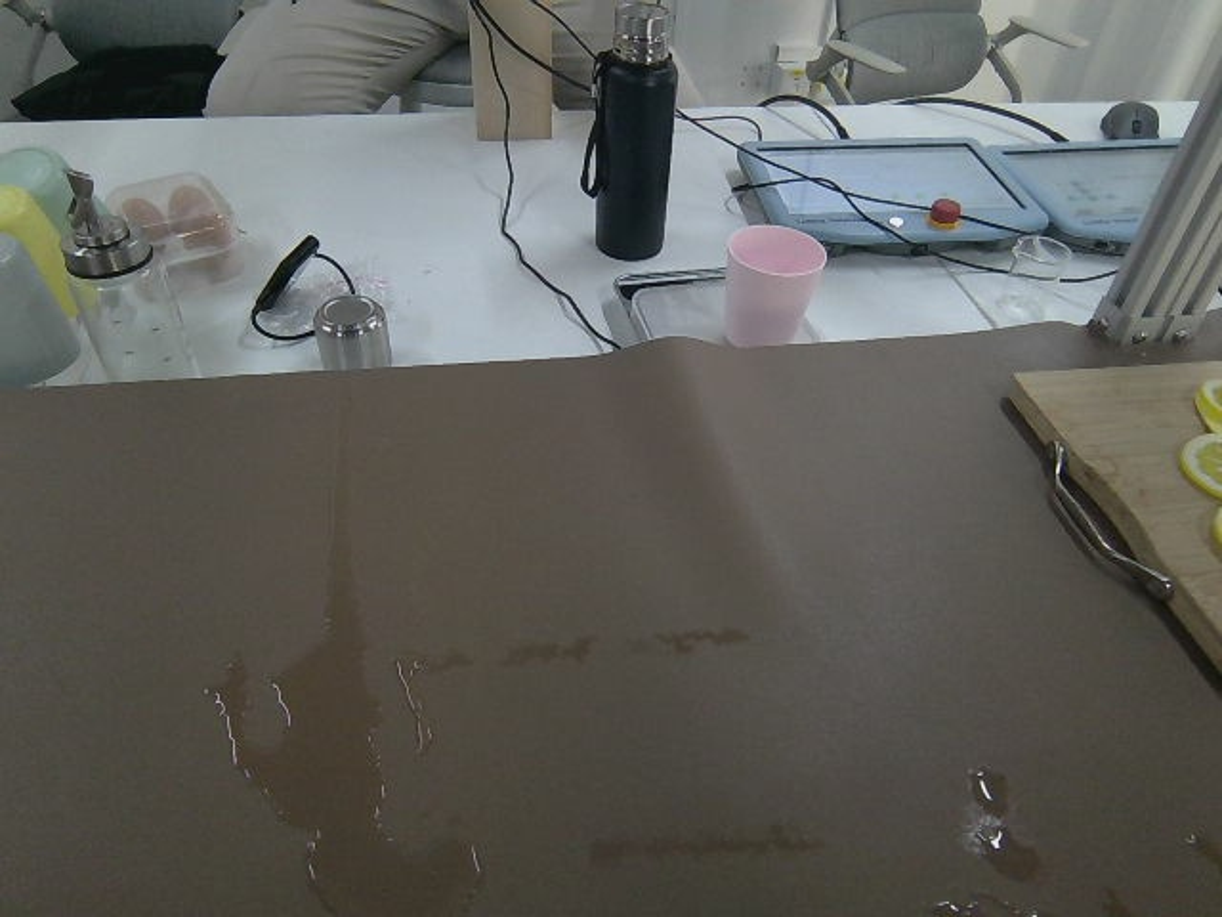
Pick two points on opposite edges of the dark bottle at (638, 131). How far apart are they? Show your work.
Actual size ≈ 7.1 cm
Edge pixels: (595, 127), (671, 134)
Apparent size = sqrt((671 - 595)^2 + (134 - 127)^2) = 76 px
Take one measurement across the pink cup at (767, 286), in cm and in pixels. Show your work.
Actual size ≈ 6.7 cm
Edge pixels: (726, 286), (816, 286)
Apparent size = 816 - 726 = 90 px
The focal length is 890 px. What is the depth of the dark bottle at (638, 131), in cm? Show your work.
Distance = focal length * actual size / apparent size = 890 * 7.1 / 76 = 83.1 cm
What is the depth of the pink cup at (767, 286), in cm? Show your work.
Distance = focal length * actual size / apparent size = 890 * 6.7 / 90 = 66.3 cm
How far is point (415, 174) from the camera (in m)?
1.02
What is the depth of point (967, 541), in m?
0.49
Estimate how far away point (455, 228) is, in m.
0.93
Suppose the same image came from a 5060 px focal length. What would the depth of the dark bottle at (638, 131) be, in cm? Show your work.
Distance = focal length * actual size / apparent size = 5060 * 7.1 / 76 = 472.7 cm
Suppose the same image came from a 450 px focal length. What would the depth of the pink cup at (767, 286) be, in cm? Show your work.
Distance = focal length * actual size / apparent size = 450 * 6.7 / 90 = 33.5 cm
